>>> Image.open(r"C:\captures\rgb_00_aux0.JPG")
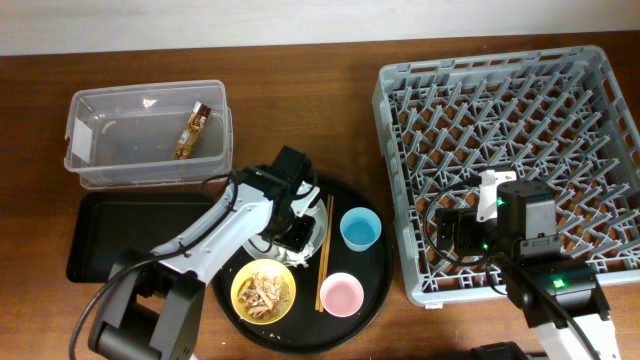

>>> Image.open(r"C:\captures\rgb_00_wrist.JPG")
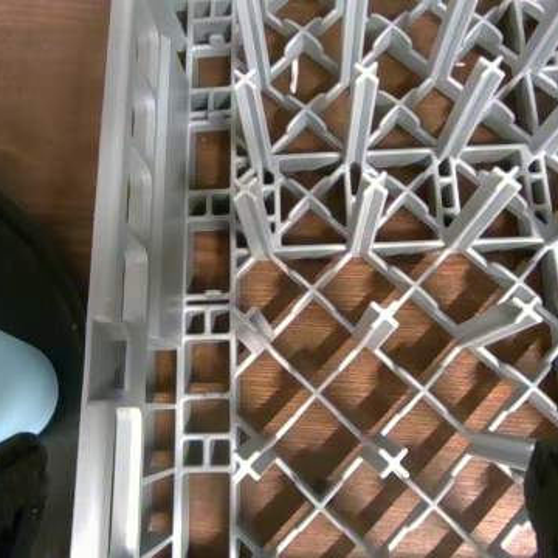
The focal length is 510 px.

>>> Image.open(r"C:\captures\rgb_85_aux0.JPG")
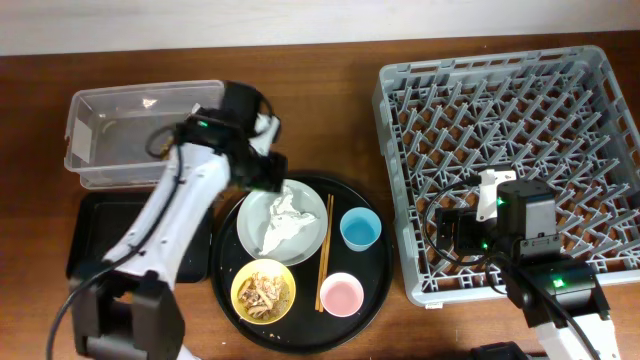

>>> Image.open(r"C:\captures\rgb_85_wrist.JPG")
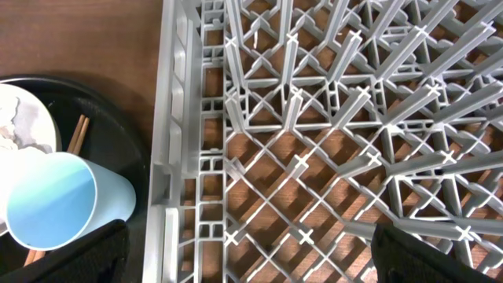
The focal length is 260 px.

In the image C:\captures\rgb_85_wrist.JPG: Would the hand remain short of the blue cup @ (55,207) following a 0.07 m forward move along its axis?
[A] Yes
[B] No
A
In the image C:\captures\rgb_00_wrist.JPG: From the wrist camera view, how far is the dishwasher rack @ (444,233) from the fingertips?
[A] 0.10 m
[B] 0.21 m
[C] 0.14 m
B
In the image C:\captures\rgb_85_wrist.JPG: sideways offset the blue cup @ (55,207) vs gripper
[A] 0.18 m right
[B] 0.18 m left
B
